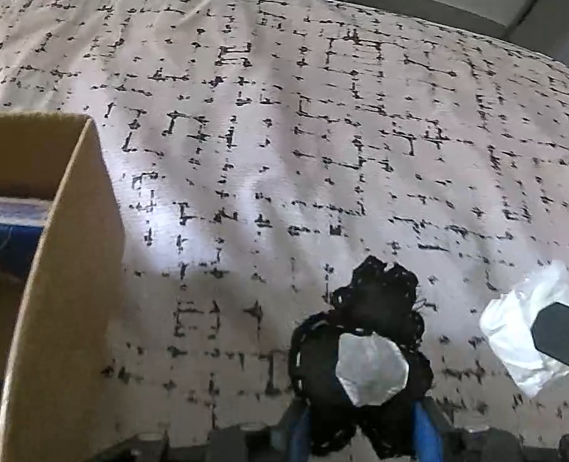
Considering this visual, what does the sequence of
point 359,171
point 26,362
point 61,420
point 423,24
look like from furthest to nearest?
point 423,24
point 359,171
point 61,420
point 26,362

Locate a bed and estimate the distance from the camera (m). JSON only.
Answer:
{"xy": [308, 128], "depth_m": 0.315}

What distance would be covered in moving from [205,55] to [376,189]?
0.552ft

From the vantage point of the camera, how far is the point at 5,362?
0.606 ft

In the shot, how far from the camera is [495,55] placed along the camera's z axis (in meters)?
0.413

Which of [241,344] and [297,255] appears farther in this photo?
[297,255]

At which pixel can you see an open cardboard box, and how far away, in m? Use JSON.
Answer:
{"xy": [57, 279], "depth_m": 0.137}

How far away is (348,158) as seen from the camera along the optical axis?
0.309 metres

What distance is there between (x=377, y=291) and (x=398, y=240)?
131 mm

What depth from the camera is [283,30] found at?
0.374 metres

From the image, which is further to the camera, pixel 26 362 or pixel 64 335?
pixel 64 335

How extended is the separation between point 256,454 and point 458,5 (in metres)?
1.574

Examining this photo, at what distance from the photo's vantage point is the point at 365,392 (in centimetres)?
13.4

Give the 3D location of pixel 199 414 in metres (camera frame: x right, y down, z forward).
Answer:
(-0.040, 0.081, 0.197)

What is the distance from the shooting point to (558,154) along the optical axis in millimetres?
345

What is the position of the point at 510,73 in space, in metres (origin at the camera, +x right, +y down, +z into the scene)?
(0.211, -0.161, 0.400)

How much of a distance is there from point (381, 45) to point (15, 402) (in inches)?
14.68

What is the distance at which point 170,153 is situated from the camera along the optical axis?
0.280m

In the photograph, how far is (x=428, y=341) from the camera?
24.4 cm
